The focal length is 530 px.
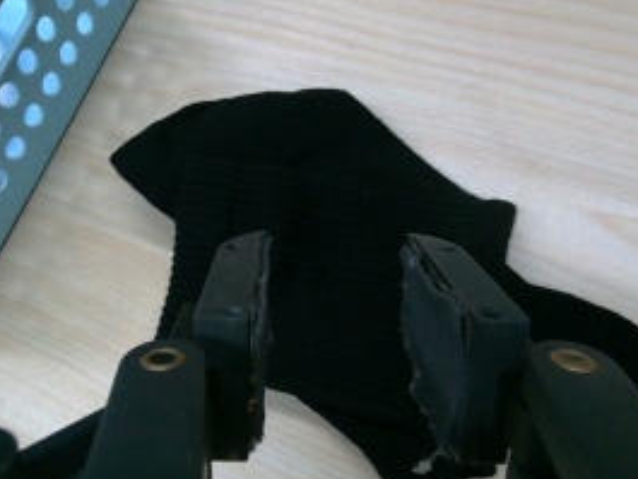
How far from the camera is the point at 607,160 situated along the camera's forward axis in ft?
0.628

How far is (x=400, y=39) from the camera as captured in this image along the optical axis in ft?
0.708

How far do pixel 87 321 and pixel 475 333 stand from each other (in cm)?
16.9

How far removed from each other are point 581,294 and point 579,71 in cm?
8.6

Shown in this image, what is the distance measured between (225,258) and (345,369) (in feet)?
0.312

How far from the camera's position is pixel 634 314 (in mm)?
176

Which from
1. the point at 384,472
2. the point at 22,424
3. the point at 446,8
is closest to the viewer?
the point at 384,472

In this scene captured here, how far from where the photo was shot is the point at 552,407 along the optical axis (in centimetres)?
6.4

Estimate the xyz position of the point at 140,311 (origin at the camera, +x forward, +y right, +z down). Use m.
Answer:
(0.197, -0.069, 0.028)

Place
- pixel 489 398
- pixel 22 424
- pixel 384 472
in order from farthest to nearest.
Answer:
1. pixel 22 424
2. pixel 384 472
3. pixel 489 398

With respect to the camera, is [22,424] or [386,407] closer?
[386,407]

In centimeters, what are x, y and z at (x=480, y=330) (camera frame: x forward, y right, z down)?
(7.3, 2.2, 1.3)

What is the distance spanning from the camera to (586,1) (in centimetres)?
21.0

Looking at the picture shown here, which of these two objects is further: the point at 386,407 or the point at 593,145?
the point at 593,145

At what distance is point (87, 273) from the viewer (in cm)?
20.5

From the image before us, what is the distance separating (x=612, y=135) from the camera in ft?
0.636

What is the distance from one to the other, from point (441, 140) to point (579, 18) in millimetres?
74

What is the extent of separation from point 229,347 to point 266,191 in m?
0.113

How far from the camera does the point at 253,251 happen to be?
0.094 meters

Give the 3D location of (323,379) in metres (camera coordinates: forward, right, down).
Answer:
(0.174, 0.001, 0.046)

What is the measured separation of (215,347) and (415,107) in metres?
0.158

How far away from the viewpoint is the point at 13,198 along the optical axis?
0.207 meters
